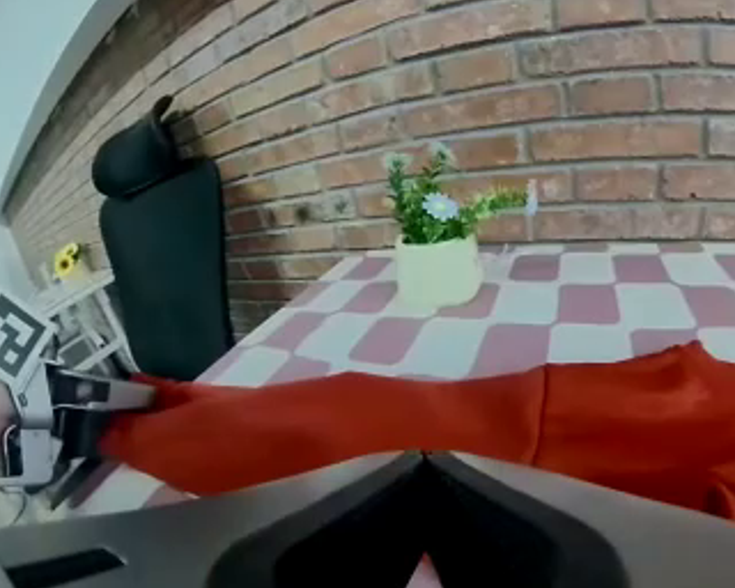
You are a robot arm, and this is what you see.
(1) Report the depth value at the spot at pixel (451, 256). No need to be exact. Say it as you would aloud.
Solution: three hundred sixty-eight millimetres
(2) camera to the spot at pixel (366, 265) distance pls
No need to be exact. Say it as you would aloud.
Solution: five hundred eighty millimetres
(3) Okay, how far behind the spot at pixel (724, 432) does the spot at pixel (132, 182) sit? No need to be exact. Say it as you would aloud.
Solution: five hundred ninety-six millimetres
